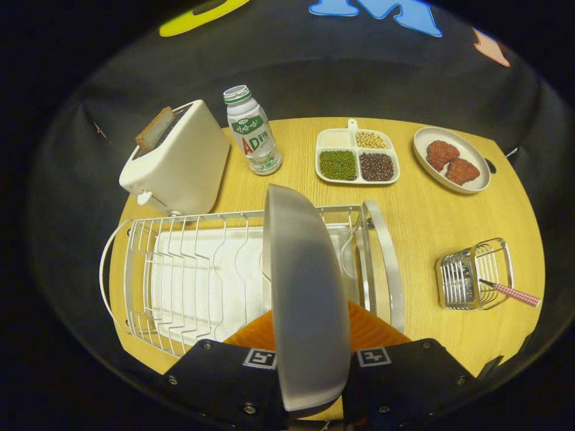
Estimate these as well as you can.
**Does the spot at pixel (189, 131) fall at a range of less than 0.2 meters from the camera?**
no

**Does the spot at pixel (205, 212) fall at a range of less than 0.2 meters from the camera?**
no

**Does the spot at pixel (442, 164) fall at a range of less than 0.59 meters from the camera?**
yes

